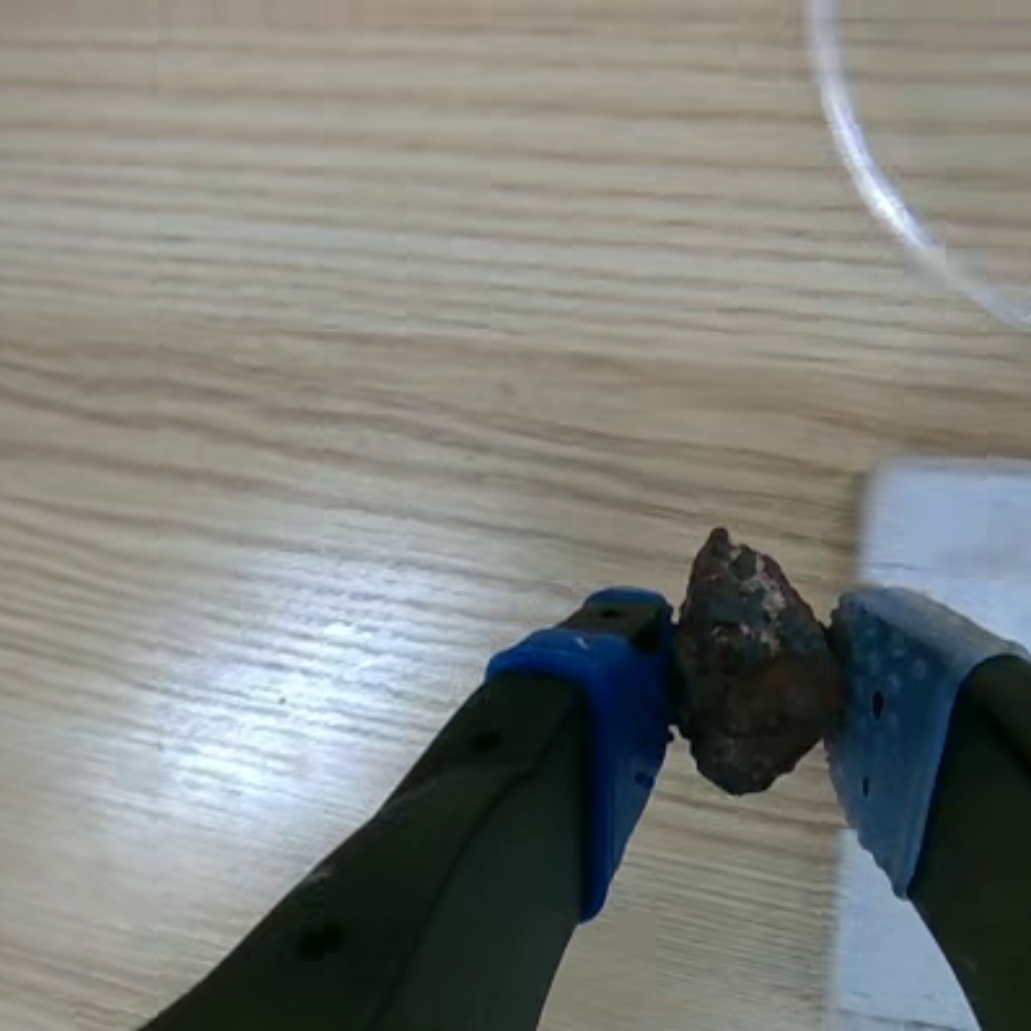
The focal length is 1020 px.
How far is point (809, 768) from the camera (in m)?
0.159
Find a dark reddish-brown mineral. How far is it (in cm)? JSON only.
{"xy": [762, 692], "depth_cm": 12.7}
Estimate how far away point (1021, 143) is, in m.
0.121
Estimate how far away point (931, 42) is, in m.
0.121
